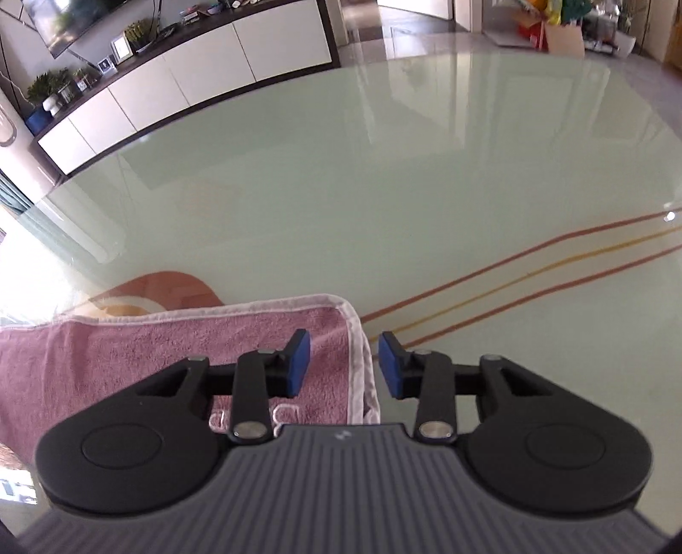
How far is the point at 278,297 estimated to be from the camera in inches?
8.23

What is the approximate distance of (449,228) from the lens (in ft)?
0.69

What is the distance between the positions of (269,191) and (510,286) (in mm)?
203

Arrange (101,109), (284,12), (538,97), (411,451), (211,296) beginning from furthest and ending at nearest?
1. (101,109)
2. (284,12)
3. (538,97)
4. (211,296)
5. (411,451)

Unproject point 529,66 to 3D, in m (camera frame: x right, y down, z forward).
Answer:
(0.253, -0.265, 0.311)

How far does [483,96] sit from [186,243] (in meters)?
0.33

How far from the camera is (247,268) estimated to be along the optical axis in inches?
8.91

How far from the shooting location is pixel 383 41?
58.36 inches

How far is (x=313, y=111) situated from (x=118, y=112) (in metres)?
1.63

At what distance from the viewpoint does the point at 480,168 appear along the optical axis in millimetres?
233

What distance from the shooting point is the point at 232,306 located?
20.5 cm

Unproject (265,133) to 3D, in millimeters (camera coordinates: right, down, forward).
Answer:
(-83, -138, 314)

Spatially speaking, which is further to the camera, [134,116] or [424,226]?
[134,116]

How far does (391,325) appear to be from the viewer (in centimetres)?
18.4

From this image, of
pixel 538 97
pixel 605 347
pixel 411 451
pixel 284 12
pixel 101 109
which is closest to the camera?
pixel 411 451

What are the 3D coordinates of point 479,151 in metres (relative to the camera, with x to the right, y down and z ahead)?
(0.117, -0.094, 0.243)

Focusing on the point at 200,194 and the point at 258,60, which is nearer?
the point at 200,194

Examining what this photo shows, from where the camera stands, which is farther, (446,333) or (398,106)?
(398,106)

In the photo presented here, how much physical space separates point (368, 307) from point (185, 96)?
5.239 feet

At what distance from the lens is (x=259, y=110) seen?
34.4 cm

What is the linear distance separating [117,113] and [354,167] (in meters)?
1.73

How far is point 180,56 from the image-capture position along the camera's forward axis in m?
1.09
